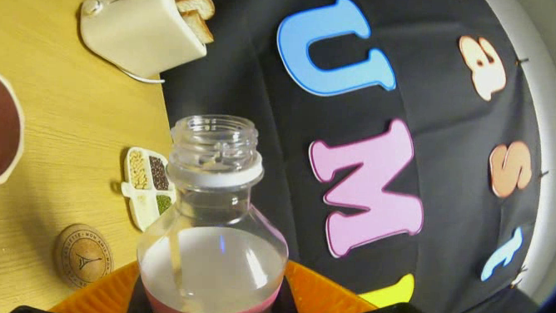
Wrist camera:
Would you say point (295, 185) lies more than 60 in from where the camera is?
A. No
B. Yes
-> A. No
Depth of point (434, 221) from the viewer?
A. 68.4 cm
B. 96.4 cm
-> A. 68.4 cm
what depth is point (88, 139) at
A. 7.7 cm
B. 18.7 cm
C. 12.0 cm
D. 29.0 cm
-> D. 29.0 cm
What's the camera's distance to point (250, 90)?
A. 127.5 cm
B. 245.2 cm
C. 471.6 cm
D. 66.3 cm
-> D. 66.3 cm
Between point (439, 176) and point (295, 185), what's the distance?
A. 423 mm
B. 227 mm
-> A. 423 mm
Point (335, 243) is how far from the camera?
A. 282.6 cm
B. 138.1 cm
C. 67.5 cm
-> C. 67.5 cm
